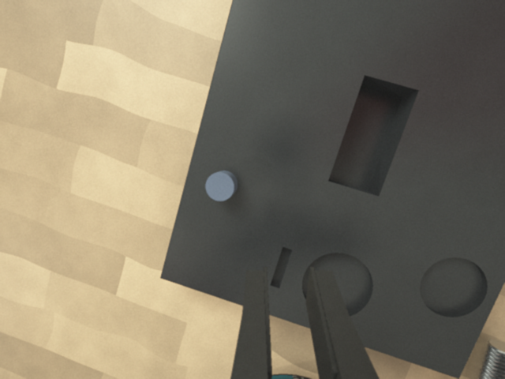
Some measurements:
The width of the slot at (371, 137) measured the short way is 23 millimeters.
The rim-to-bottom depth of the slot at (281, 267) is 4 millimeters.
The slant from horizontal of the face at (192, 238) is 0°.
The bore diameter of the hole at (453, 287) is 29 millimeters.
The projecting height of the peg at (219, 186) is 10 millimeters.
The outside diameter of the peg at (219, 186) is 13 millimeters.
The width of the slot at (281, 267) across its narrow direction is 5 millimeters.
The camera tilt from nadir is 10°.
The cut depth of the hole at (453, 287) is 3 millimeters.
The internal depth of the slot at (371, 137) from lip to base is 17 millimeters.
